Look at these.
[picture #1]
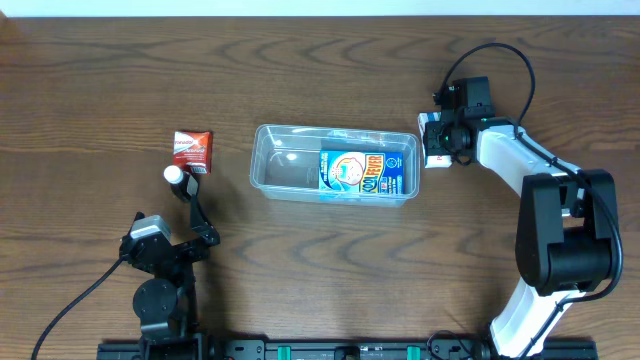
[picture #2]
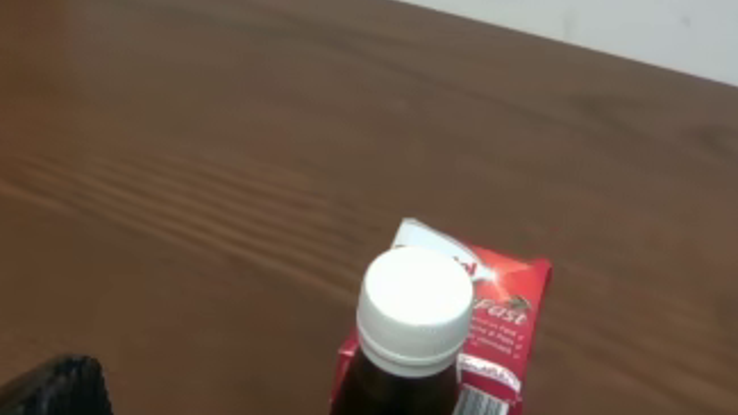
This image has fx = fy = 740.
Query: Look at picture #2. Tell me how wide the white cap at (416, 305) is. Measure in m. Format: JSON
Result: {"estimate_m": 0.028}
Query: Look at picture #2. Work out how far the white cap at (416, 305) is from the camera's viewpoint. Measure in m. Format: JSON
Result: {"estimate_m": 0.188}
